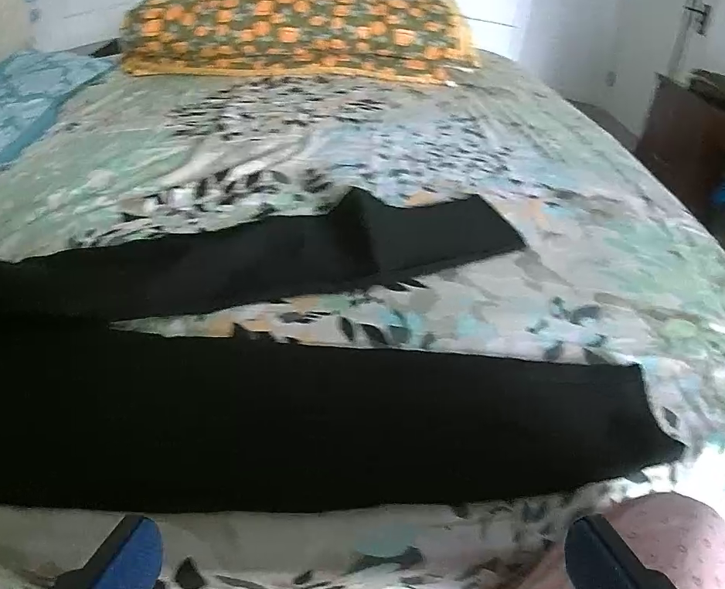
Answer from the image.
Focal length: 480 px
Operator: Could you estimate how far pixel x=294, y=356 is from the camera? Measure in mm. Leave out the unit.
Robot: 428
Operator: Is pixel x=94, y=519 in front of the black pants at x=230, y=413, as seen from the camera? True or false?
Robot: true
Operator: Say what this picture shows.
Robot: A black garment that looks like pants lies spread out on a bed with a leaf-patterned sheet, with pillows at the far end and gripper tips at the bottom edge.
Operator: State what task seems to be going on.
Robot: The gripper seems to be handling or folding a black garment laid out on a bed.
Operator: What distance is the bed at x=508, y=312 from the camera at? Measure in mm. Leave out the unit.
Robot: 506
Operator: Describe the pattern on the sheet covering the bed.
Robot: The sheet has a pattern of dark leaves over soft patches of green, blue and cream.
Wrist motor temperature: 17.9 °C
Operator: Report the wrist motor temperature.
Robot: 17.9 °C
Operator: Say the depth of the orange-patterned pillow at x=295, y=28. Measure in mm. Leave out the unit.
Robot: 1098
